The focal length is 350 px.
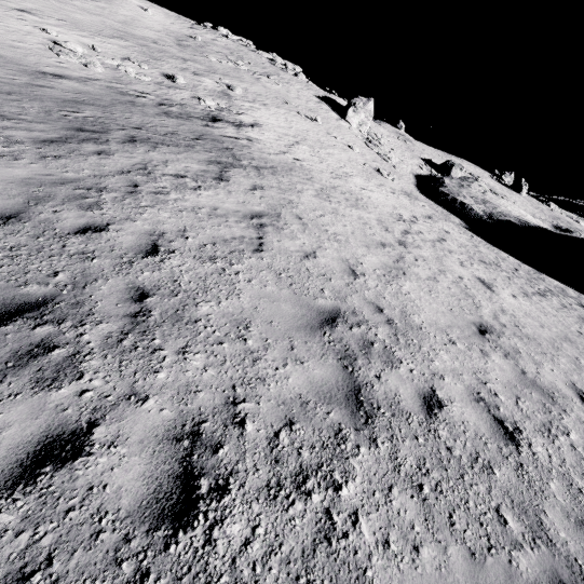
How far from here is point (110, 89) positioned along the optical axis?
16708mm

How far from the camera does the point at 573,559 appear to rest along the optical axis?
3071 millimetres

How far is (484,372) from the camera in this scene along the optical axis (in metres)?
5.75

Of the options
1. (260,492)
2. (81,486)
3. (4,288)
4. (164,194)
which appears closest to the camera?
(81,486)

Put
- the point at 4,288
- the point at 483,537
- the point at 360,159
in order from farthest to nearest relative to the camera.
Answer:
the point at 360,159 → the point at 4,288 → the point at 483,537

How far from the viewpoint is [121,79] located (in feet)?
62.1

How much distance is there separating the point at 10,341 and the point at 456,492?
468 cm

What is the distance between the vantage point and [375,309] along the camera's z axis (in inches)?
254

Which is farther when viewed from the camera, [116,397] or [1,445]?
[116,397]

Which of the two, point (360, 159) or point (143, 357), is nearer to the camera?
point (143, 357)

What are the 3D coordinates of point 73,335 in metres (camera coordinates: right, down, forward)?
(-2.34, 0.47, 3.71)

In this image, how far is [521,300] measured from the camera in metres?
11.9

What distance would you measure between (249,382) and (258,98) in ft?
99.5

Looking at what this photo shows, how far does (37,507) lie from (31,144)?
28.2 feet

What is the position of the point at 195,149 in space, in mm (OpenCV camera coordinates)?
(-3267, -4840, 12024)

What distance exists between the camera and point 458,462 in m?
3.72

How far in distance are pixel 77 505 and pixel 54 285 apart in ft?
9.65

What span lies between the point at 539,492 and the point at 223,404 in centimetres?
359

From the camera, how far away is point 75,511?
232cm

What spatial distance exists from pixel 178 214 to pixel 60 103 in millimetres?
8331

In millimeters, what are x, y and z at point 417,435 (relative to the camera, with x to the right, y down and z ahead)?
(1443, 1655, 3894)

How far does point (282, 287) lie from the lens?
238 inches
